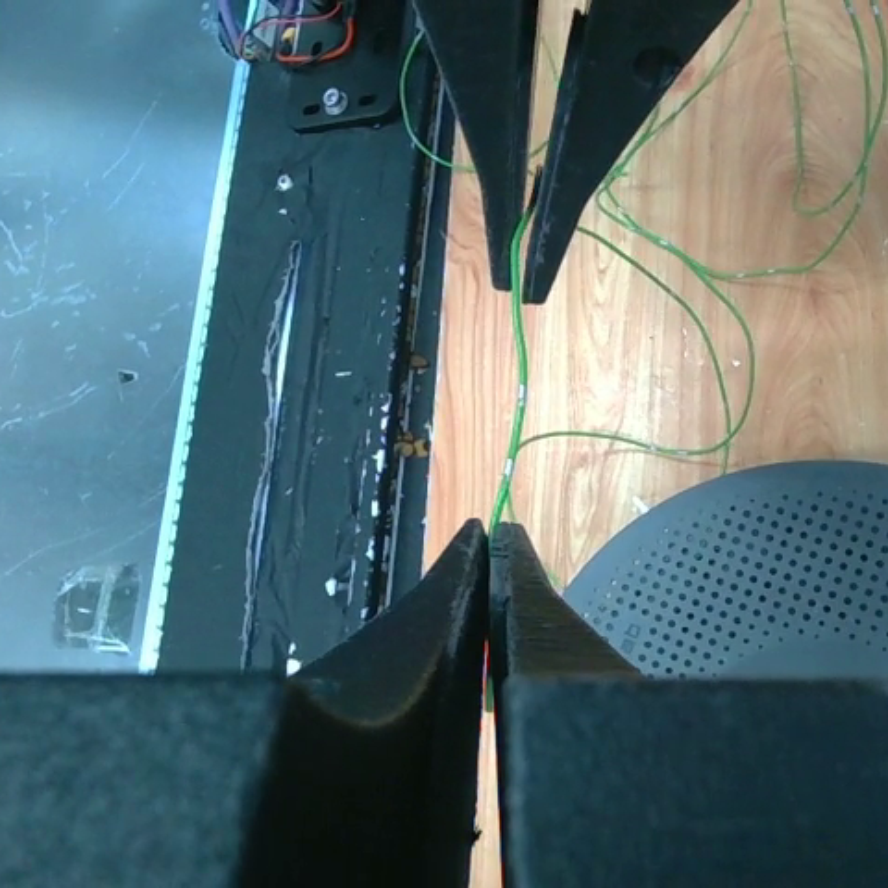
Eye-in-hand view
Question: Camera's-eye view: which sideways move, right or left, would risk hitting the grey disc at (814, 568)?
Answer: right

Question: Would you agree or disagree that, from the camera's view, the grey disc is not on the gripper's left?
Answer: agree

